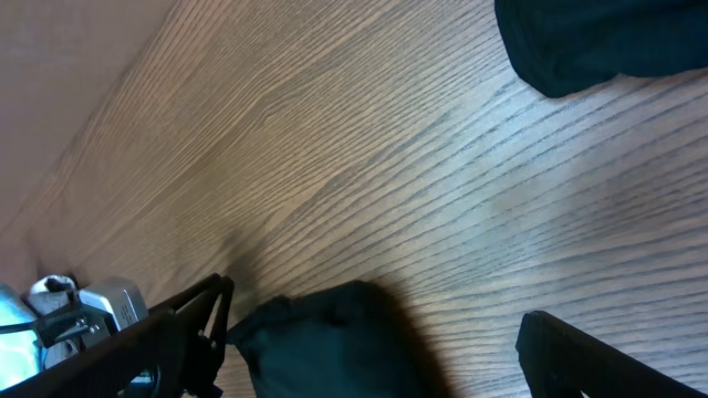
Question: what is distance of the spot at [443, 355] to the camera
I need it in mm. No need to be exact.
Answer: 286

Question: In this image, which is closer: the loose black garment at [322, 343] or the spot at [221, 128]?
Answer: loose black garment at [322, 343]

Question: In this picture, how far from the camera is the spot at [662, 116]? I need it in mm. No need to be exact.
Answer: 200

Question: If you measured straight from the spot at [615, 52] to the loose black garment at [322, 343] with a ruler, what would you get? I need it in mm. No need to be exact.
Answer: 271

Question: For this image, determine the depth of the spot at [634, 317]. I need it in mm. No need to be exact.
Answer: 219

